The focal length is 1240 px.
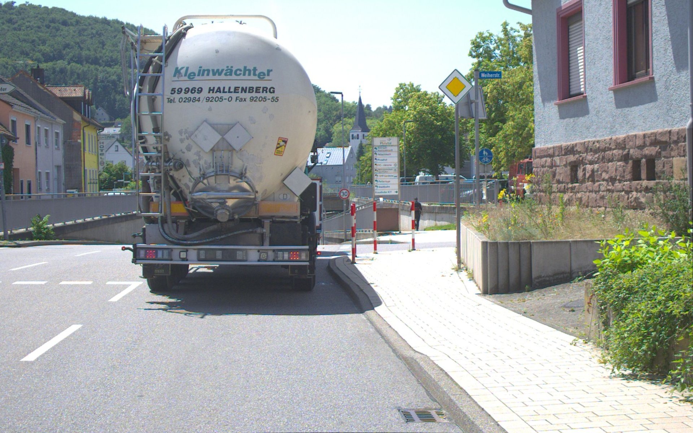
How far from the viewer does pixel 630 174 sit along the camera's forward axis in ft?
62.7

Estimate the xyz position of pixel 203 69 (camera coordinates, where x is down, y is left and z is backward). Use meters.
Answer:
(-1.82, 1.81, -15.93)

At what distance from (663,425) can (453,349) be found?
4.26 m

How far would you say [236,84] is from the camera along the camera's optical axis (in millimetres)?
15893

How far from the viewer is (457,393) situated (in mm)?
8653

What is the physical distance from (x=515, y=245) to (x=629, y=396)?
7.28 meters

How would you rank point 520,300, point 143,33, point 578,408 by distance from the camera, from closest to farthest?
1. point 578,408
2. point 520,300
3. point 143,33

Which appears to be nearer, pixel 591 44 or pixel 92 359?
pixel 92 359

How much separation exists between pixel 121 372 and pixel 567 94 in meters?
14.2

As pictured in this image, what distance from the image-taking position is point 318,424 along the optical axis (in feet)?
26.7

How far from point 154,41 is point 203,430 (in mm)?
9624

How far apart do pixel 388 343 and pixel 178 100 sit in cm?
514

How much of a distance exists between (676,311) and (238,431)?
9.72ft

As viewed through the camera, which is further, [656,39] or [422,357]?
[656,39]

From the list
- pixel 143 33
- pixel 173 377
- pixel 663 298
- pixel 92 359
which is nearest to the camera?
pixel 663 298

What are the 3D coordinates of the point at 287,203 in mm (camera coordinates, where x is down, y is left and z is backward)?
(-115, 768, -16603)

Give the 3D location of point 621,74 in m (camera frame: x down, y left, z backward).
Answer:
(-2.16, -4.39, -19.60)

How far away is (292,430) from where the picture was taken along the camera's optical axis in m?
7.99

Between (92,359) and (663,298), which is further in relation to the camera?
(92,359)

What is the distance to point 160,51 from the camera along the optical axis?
54.4ft

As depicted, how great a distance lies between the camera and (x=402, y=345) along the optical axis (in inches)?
477

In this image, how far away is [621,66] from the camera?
1955cm

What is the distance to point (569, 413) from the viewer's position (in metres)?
7.78
